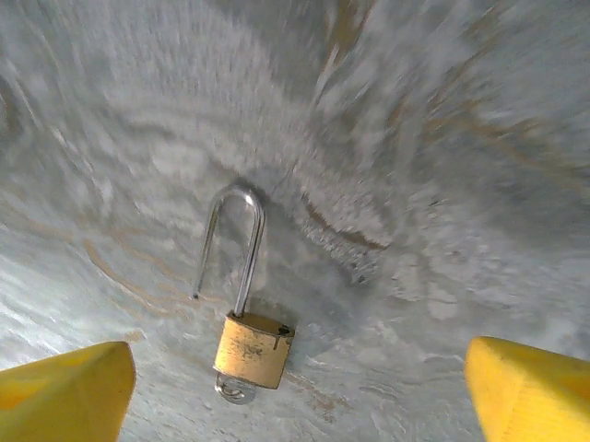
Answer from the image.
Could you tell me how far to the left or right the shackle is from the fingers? 0.027 metres left
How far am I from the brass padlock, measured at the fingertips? 0.061 metres
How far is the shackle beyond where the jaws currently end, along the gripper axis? 0.073 metres
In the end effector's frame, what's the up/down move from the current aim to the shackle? 0.019 metres up
